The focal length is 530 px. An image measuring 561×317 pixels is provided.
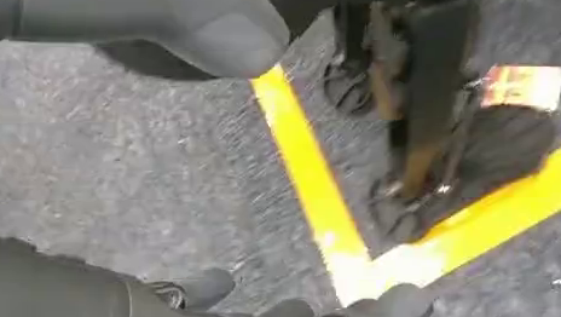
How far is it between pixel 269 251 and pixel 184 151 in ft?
0.82

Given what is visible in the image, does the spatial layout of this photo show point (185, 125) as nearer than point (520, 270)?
No

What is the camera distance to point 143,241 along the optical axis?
0.88 metres

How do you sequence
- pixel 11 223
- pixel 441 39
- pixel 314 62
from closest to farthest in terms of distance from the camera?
pixel 441 39, pixel 314 62, pixel 11 223

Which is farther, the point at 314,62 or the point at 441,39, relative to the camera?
the point at 314,62

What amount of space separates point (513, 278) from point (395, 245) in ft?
0.45

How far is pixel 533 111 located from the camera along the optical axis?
54.9 centimetres

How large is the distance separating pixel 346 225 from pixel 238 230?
178 mm

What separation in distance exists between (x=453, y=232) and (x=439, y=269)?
0.142 ft

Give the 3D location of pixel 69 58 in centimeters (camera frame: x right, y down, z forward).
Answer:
(-46.3, -21.9, 115.9)

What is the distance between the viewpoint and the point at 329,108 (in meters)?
0.73

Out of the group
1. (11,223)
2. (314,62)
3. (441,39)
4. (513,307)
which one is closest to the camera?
(441,39)

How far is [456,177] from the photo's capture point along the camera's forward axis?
566 mm

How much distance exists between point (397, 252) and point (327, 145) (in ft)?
0.59

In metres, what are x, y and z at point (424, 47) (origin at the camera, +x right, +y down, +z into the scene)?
(0.097, -0.074, 0.349)

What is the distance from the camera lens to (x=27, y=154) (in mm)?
1163

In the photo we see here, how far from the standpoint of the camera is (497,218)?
552 millimetres

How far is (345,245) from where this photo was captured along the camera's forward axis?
2.186 ft

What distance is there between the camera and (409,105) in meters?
0.40

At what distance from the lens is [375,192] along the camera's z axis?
63.1 centimetres

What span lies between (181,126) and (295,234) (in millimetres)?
307

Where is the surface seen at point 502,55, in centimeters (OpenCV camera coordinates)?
(25.4, -11.8, 59.4)

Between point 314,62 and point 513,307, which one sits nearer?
point 513,307
